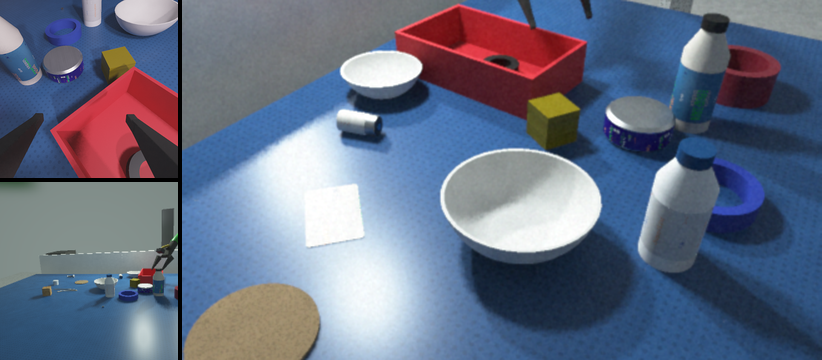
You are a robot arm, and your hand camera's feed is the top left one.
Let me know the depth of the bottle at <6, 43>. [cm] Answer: 17.3 centimetres
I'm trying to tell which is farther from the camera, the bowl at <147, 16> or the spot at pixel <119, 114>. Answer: the bowl at <147, 16>
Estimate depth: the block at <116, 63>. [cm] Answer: 20.7 centimetres
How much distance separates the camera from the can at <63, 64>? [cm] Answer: 23.0 centimetres
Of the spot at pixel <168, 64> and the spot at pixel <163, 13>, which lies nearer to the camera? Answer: the spot at pixel <168, 64>
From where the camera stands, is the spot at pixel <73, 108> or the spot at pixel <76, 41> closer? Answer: the spot at pixel <73, 108>
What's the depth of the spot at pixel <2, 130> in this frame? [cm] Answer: 19.9 centimetres
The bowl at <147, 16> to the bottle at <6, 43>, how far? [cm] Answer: 36.7 centimetres
